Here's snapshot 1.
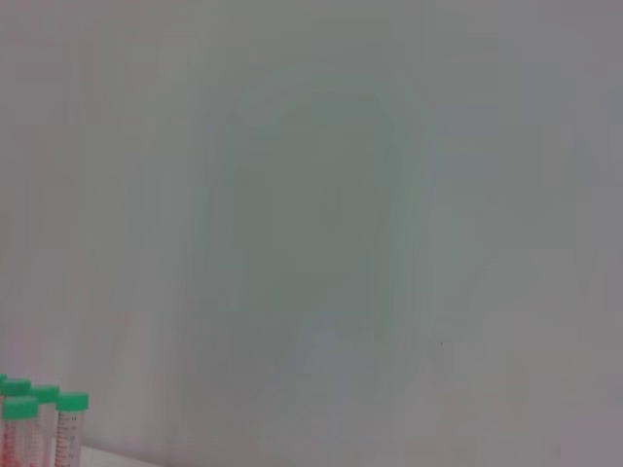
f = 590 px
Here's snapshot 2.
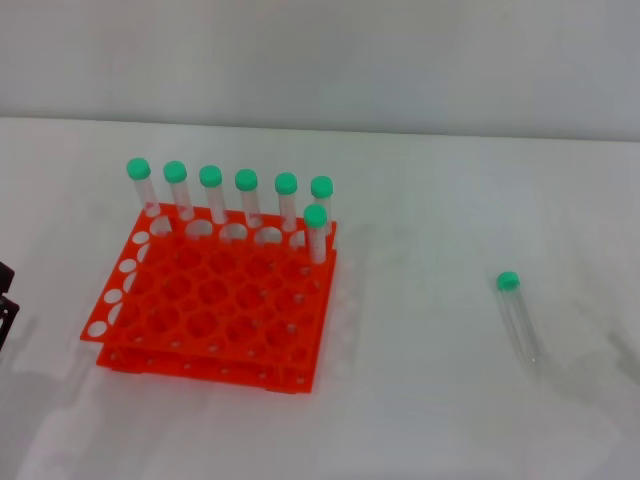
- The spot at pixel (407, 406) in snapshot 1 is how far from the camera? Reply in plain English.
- I'd estimate 53.2 centimetres.
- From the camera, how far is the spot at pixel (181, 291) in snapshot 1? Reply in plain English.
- About 65.7 centimetres.
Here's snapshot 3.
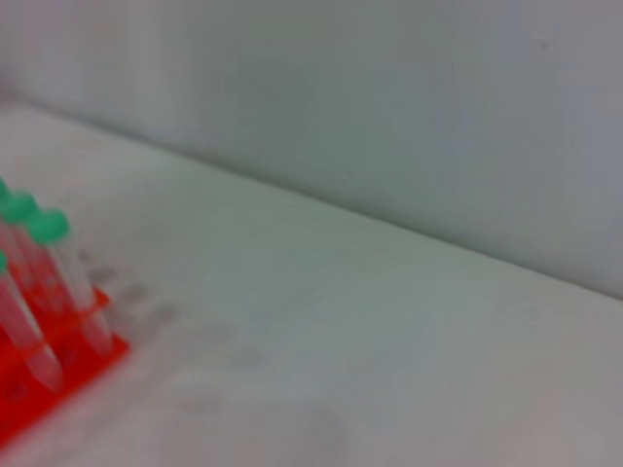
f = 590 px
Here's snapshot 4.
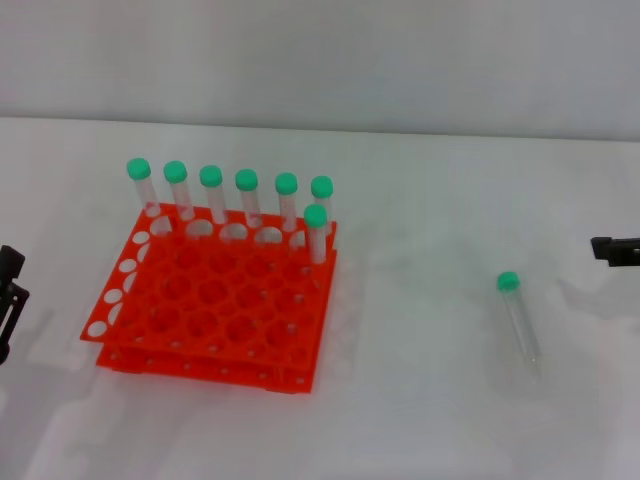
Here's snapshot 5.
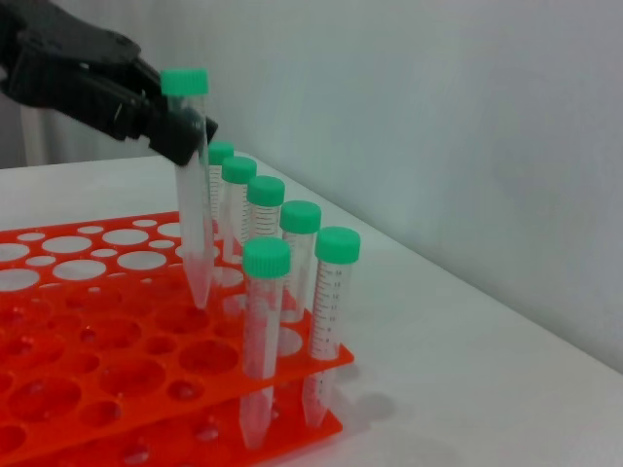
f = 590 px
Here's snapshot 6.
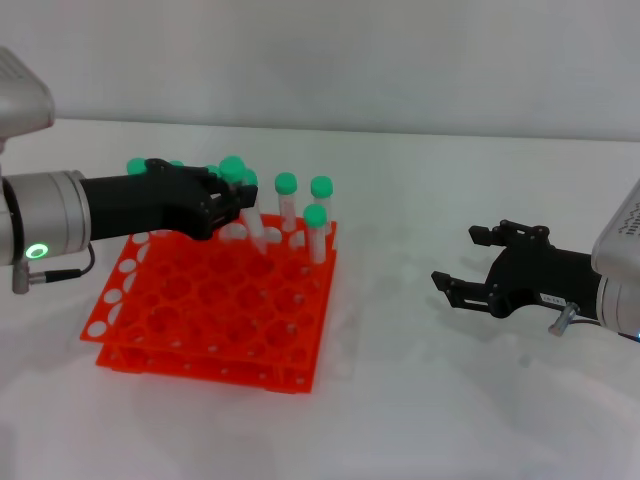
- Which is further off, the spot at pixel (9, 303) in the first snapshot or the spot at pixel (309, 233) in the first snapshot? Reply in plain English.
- The spot at pixel (9, 303) in the first snapshot lies farther out.
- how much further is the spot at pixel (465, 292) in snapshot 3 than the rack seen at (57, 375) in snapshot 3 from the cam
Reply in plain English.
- My estimate is 5.4 centimetres.
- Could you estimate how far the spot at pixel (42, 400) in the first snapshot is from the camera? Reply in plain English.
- 42.5 centimetres, roughly.
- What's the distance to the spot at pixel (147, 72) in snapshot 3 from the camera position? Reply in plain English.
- It's about 58.7 centimetres away.
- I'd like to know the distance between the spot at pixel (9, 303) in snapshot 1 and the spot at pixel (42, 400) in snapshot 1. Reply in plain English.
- About 44.0 centimetres apart.
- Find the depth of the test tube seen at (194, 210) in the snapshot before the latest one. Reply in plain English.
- It's about 31.2 centimetres away.
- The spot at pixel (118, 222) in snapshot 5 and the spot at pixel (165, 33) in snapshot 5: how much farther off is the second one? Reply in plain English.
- 48.6 centimetres.
